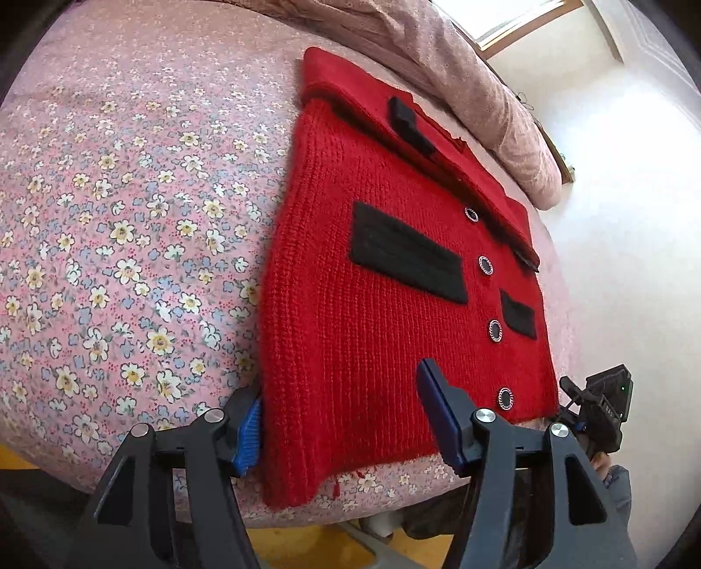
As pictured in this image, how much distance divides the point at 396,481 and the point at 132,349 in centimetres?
15.4

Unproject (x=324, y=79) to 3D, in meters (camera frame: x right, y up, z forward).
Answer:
(-0.023, 0.185, 0.177)

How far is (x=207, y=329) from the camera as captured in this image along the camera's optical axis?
10.1 centimetres

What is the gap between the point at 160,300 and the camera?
9.0cm

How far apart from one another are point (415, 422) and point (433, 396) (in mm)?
59

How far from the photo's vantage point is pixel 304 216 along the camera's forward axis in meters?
0.129

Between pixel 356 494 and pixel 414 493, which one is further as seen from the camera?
pixel 414 493

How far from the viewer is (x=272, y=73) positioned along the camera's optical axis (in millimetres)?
186

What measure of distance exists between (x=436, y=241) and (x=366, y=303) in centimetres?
10.2

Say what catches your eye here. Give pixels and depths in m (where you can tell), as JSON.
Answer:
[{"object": "red cardigan", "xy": [394, 332], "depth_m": 0.153}, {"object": "floral bed", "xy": [122, 227]}]

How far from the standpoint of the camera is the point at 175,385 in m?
0.085

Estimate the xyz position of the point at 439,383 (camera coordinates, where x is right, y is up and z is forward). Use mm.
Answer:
(34, -34, 96)

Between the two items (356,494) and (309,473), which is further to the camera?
(356,494)

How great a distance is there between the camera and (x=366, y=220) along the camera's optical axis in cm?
16.6

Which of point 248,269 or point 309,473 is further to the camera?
point 248,269

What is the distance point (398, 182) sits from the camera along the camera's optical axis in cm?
20.9

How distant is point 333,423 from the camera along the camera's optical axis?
0.372 feet

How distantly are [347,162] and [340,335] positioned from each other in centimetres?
11.9
